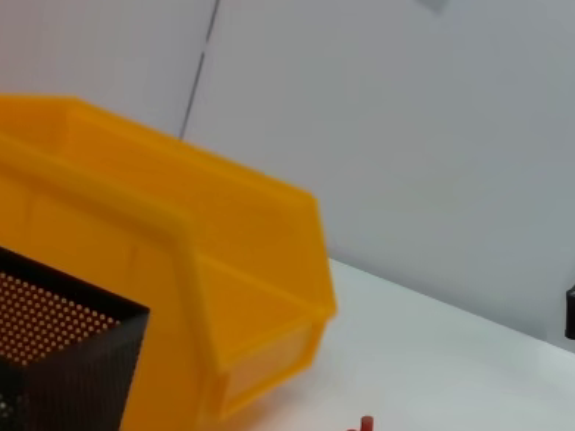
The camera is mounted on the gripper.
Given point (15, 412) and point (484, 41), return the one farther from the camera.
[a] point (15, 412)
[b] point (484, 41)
[b]
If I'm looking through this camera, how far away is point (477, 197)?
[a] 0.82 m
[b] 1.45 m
[a]
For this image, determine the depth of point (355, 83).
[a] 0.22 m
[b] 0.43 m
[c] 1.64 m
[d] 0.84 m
[d]
